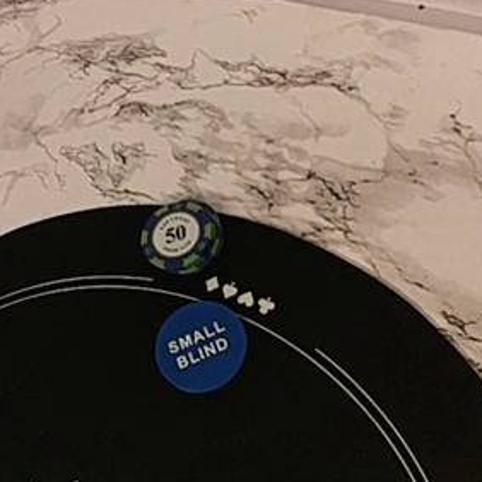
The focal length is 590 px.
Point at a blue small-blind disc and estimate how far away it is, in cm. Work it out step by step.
Position in the image: (202, 337)
Endpoints: (168, 380), (234, 313)
Size in the image = √((234 - 168)² + (380 - 313)²) = 94 px
True size ≈ 4.8 cm
Distance from the camera = focal length × true size / size in the image = 590 × 4.8 / 94 = 30.1 cm
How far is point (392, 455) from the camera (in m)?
0.249
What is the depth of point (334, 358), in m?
0.278
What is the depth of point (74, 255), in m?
0.351
